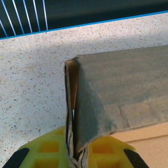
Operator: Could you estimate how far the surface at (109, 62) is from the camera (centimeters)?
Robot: 8.1 centimeters
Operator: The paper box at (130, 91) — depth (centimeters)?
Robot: 6.4 centimeters
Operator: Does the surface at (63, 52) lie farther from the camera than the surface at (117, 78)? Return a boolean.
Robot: true
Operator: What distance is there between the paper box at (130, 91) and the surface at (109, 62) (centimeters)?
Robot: 2.4 centimeters
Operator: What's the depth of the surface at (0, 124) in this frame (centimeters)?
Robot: 19.3 centimeters
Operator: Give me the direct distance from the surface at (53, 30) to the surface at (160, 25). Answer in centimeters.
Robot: 26.8 centimeters
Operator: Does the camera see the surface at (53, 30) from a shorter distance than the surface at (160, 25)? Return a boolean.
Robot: true
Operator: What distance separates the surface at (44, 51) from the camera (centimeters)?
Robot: 27.1 centimeters
